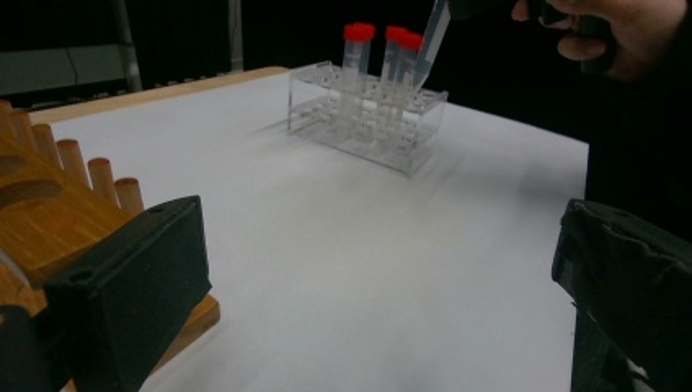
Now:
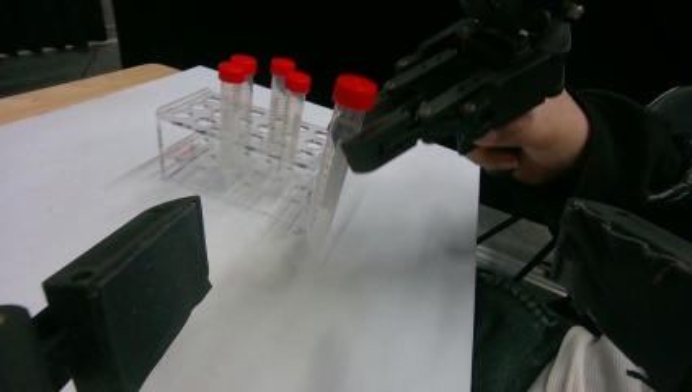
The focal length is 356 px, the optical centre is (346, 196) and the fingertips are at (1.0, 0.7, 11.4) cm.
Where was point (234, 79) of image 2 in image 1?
[356, 37]
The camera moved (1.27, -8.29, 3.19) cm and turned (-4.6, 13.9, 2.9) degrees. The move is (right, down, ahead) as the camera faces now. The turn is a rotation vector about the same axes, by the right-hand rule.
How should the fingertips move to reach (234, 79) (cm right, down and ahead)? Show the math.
Same point in image 1: (356, 37)
Lens distortion: small
Corrected for the turn = (356, 37) rotated by (4.6, -13.9, -2.9) degrees = (258, -2)
Parallax in y = -2 - 79 = -81 px
Pixels from centre = -2 - 196 = -198 px
Depth = (focal length * move down - pixels from centre * move ahead) / parallax = (356 * (-8.29) - (-198) * 3.19) / (-81) = (-2951.24 - (-631.62)) / (-81) = -2319.62 / (-81) = 28.6 cm
Right of the camera = (x - centre x) * depth / focal length = (234 - 346) * 28.6 / 356 = -9.0 cm
Down from the camera = (y - centre y) * depth / focal length = (79 - 196) * 28.6 / 356 = -9.4 cm
From the fingertips = (right, down, depth) - fingertips = (-9.0, -9.4, 28.6) - (1.0, 0.7, 11.4) = (-10.0, -10.1, 17.2) cm
Between the fingers? no
